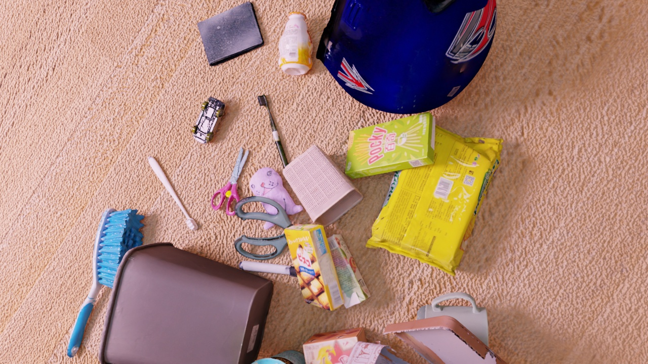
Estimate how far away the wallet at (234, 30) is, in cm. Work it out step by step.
Opposite edges: (203, 45), (257, 22)
Actual size across the view ~ 11.6 cm
Size in the image = sqrt((257 - 203)**2 + (45 - 22)**2) = 59 px
Focal length ~ 460 px
Distance from the camera = focal length * actual size / size in the image = 460 * 11.6 / 59 = 90.4 cm
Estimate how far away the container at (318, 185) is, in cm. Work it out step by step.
Opposite edges: (296, 157), (343, 215)
Actual size across the view ~ 12.9 cm
Size in the image = sqrt((343 - 296)**2 + (215 - 157)**2) = 75 px
Distance from the camera = focal length * actual size / size in the image = 460 * 12.9 / 75 = 79.1 cm
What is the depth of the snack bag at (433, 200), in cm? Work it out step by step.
Opposite edges: (460, 136), (411, 258)
Actual size across the view ~ 22.0 cm
Size in the image = sqrt((460 - 411)**2 + (258 - 136)**2) = 131 px
Distance from the camera = focal length * actual size / size in the image = 460 * 22.0 / 131 = 77.3 cm
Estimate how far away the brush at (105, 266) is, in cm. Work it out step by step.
Opposite edges: (110, 208), (72, 357)
Actual size across the view ~ 30.0 cm
Size in the image = sqrt((110 - 72)**2 + (357 - 208)**2) = 154 px
Distance from the camera = focal length * actual size / size in the image = 460 * 30.0 / 154 = 89.6 cm
